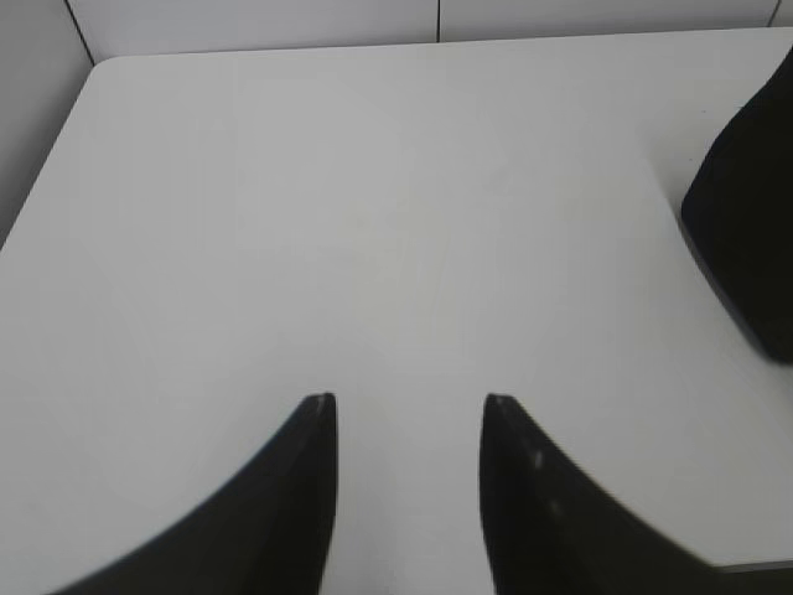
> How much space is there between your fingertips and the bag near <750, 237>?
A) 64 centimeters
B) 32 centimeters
B
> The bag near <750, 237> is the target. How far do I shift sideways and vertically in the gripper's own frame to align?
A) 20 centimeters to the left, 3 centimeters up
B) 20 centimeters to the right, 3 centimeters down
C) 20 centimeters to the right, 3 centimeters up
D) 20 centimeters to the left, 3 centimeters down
B
